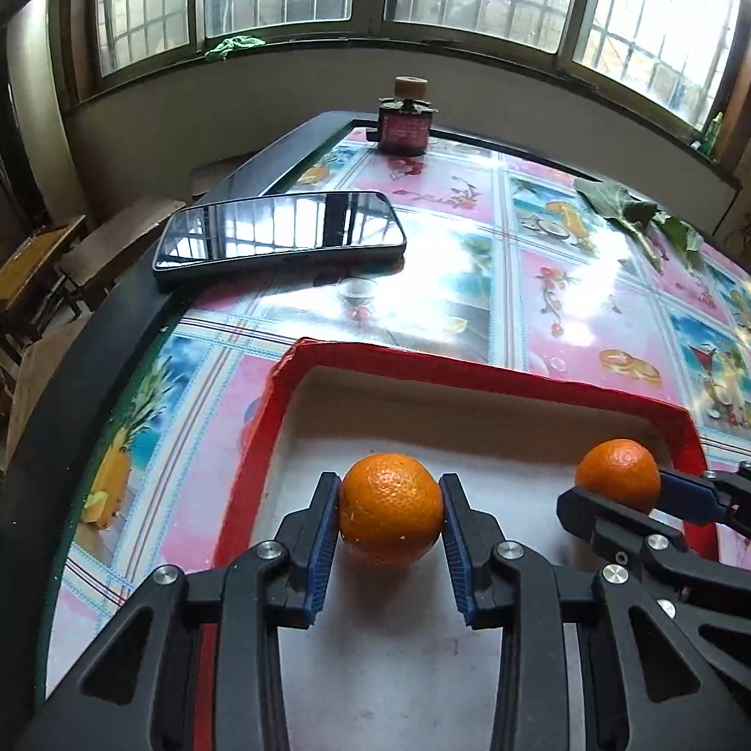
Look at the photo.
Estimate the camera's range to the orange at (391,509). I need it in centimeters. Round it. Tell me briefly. Looking through the camera, the orange at (391,509) is about 10 centimeters away.
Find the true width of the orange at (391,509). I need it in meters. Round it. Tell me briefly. To grasp the orange at (391,509), the gripper must open about 0.03 meters.
